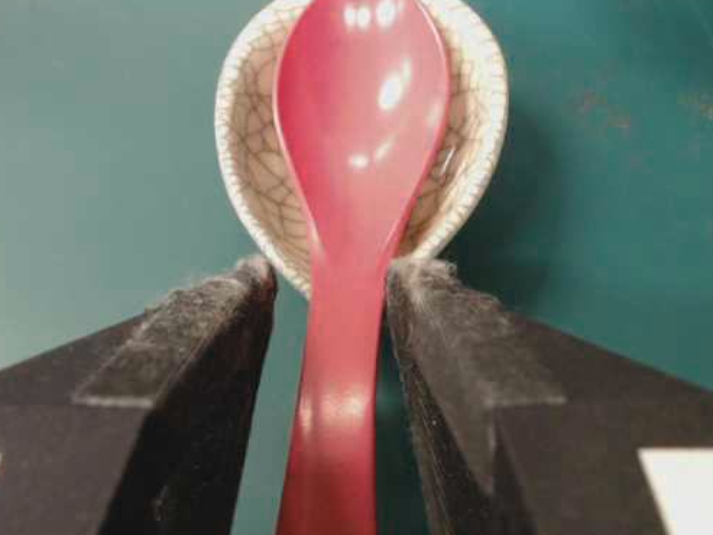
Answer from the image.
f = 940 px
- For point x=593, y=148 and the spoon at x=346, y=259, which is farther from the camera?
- point x=593, y=148
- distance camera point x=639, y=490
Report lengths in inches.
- 3.2 in
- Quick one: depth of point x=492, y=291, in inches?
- 8.4 in
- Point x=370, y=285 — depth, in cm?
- 18.4 cm
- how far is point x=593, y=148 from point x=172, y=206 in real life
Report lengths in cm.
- 10.6 cm
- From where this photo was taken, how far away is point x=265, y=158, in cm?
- 21.2 cm
